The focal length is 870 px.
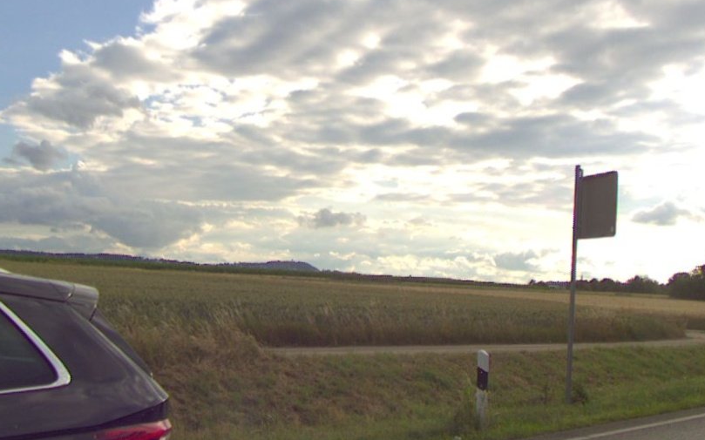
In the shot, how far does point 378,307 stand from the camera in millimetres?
24650

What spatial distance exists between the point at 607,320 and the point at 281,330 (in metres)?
15.2

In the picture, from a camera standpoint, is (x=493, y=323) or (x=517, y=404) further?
(x=493, y=323)

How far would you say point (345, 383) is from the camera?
45.0 ft

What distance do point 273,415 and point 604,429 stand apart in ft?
13.2

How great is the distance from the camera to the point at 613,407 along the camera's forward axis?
1282 centimetres

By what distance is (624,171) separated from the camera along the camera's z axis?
14.6 meters

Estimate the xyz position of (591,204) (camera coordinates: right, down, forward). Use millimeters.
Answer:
(3855, -213, 15138)

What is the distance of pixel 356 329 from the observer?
2097 cm

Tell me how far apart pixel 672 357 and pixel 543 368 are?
6.44 metres

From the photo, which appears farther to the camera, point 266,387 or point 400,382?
point 400,382

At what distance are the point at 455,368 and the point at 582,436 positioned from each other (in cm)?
609

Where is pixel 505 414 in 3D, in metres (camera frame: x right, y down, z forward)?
(2.10, 2.62, 12.34)

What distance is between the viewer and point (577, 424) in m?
11.4

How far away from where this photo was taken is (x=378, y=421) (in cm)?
1175

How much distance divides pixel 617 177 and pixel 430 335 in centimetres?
921

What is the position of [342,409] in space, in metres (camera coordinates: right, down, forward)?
(-0.16, 2.53, 11.90)

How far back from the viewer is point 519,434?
1039 cm

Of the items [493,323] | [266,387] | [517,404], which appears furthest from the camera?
[493,323]

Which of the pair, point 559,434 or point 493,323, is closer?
point 559,434

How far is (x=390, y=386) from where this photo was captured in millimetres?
14321

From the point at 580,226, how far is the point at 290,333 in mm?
7023

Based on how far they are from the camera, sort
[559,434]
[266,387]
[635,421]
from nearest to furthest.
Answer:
[559,434]
[635,421]
[266,387]
